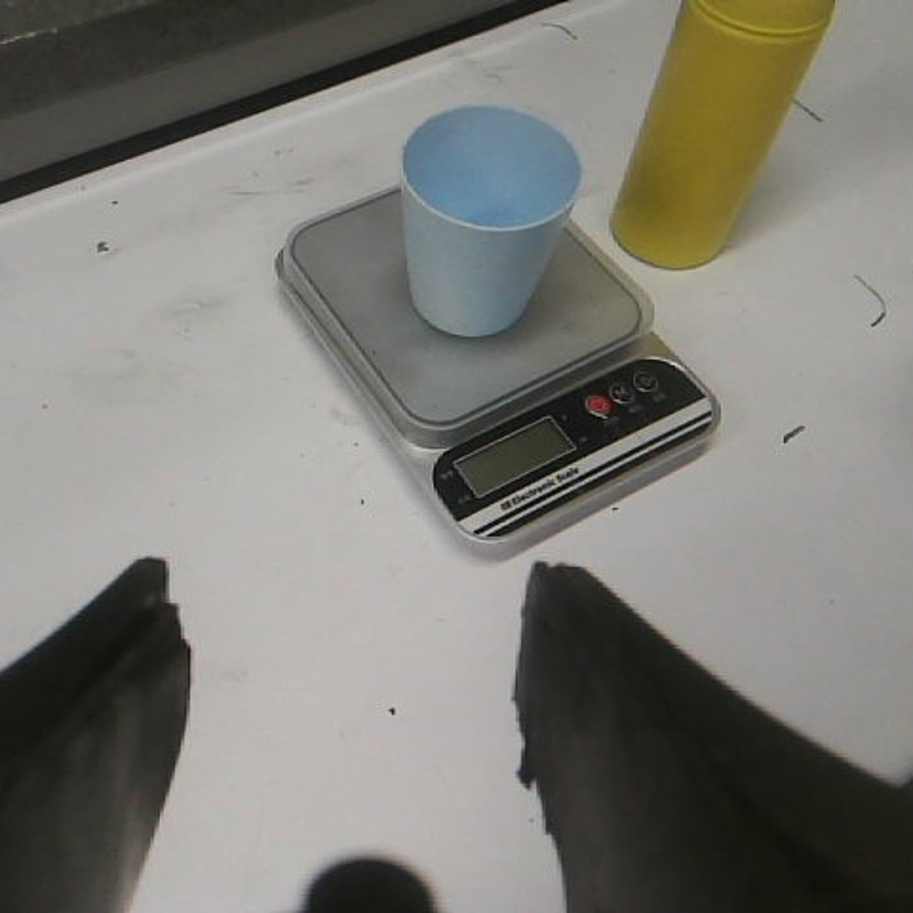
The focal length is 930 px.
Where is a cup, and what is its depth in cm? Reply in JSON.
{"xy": [489, 175], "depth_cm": 42.1}
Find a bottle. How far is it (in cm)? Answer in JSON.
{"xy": [738, 56], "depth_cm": 41.2}
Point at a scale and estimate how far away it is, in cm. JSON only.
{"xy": [527, 427], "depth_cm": 42.9}
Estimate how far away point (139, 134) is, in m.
0.57
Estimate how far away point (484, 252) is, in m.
0.38
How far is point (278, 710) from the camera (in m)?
0.37
